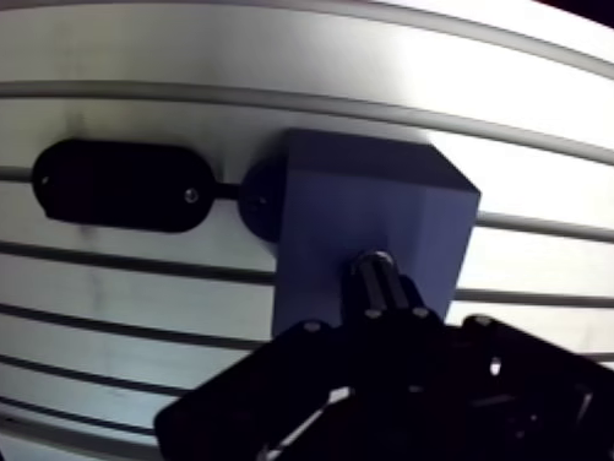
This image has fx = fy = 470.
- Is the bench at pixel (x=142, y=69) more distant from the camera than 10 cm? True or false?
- True
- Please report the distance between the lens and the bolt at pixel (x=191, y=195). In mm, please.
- Approx. 232 mm
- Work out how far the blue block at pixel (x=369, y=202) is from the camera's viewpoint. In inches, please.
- Approx. 6.8 in
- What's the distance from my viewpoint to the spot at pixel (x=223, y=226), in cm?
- Approx. 25.1 cm
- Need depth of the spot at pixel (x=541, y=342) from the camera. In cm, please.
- Approx. 12.0 cm
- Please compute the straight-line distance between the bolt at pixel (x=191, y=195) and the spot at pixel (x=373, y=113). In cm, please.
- Approx. 10.0 cm
